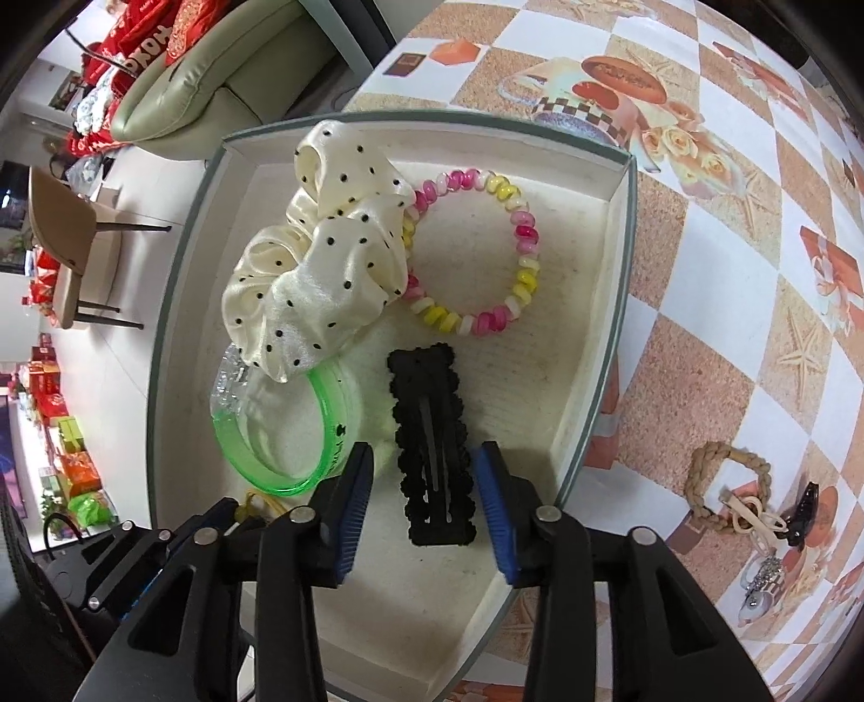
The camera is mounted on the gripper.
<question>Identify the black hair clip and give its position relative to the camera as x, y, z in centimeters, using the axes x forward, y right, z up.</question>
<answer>(12.8, 0.3, -2.5)</answer>
